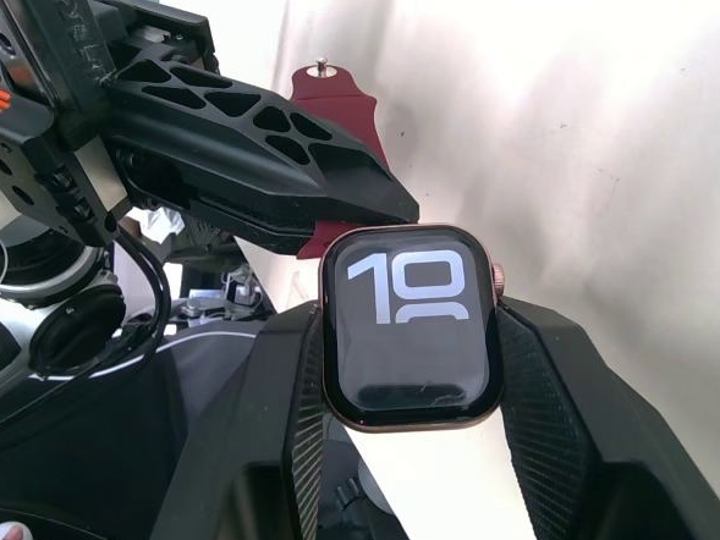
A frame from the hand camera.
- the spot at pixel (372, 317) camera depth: 9.5 cm.
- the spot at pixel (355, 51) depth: 20.1 cm.
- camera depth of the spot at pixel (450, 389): 9.0 cm.
